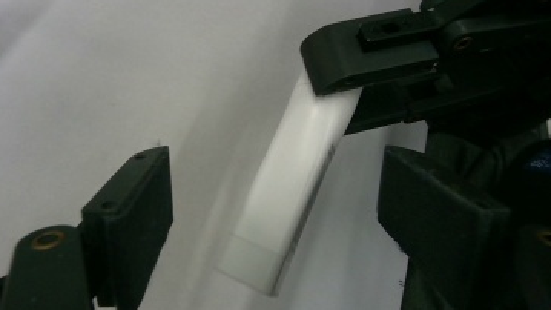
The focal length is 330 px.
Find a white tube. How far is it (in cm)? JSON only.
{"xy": [258, 252], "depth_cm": 11.0}
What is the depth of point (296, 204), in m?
0.109
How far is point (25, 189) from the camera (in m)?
0.165
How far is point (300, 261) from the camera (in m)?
0.173
